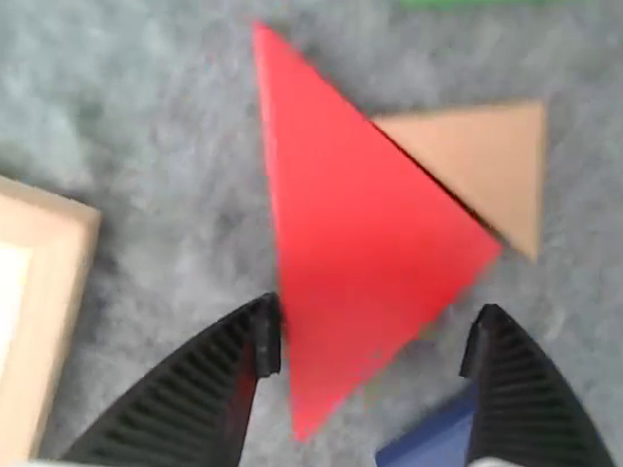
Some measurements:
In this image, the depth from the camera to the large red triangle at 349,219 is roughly 110 millimetres.
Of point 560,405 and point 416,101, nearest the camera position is point 560,405.
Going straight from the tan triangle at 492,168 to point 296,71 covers 45 millimetres.
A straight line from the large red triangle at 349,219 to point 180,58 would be 48 millimetres long.
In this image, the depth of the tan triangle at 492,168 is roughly 109 millimetres.
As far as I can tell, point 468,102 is 112 millimetres from the camera.
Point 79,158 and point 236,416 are 62 millimetres apart.
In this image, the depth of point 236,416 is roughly 94 millimetres.
